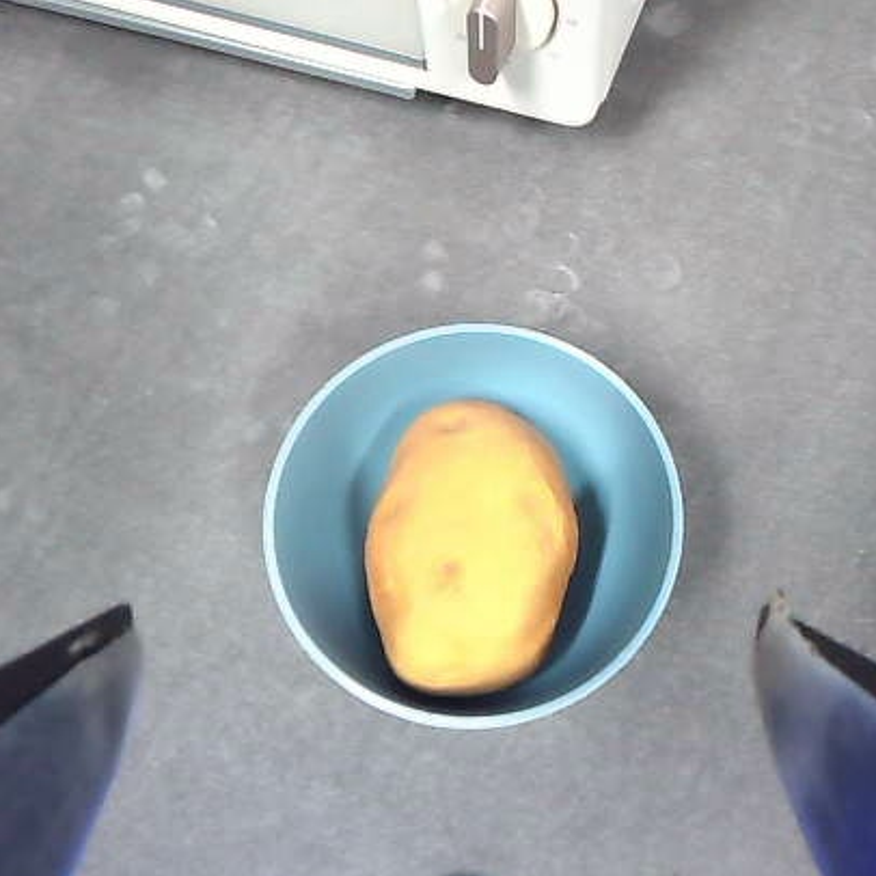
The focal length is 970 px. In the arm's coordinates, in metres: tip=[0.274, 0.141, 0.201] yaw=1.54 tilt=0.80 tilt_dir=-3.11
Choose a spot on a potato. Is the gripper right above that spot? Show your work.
Potato: at (471, 538)
Where the gripper would land: (477, 777)
Gap right in the picture ~ -0.001 m
Gap up in the picture ~ 0.058 m
Picture right, in the arm's axes = (cos(yaw), sin(yaw)) = (cos(1.54), sin(1.54)) = (0.031, 1.000)
Picture up, in the arm's axes = (-sin(yaw), cos(yaw)) = (-1.000, 0.031)
Move = gap right * picture right + gap up * picture up = -0.001 * (0.031, 1.000) + 0.058 * (-1.000, 0.031) = (-0.058, 0.001) m
Goal = tip + move = (0.274, 0.141) + (-0.058, 0.001) = (0.216, 0.142) m
Distance to move = sqrt((-0.058)**2 + 0.001**2) = 0.058 m
Lined up (within 0.02 m)? 0.058 >= 0.02, so no
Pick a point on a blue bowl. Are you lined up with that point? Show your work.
Blue bowl: at (341, 436)
Where the gripper would land: (477, 777)
Gap right in the picture ~ -0.043 m
Gap up in the picture ~ 0.099 m
Picture right, in the arm's axes = (cos(yaw), sin(yaw)) = (cos(1.54), sin(1.54)) = (0.031, 1.000)
Picture up, in the arm's axes = (-sin(yaw), cos(yaw)) = (-1.000, 0.031)
Move = gap right * picture right + gap up * picture up = -0.043 * (0.031, 1.000) + 0.099 * (-1.000, 0.031) = (-0.100, -0.040) m
Goal = tip + move = (0.274, 0.141) + (-0.100, -0.040) = (0.174, 0.101) m
Distance to move = sqrt((-0.100)**2 + (-0.040)**2) = 0.108 m
Lined up (within 0.02 m)? 0.108 >= 0.02, so no
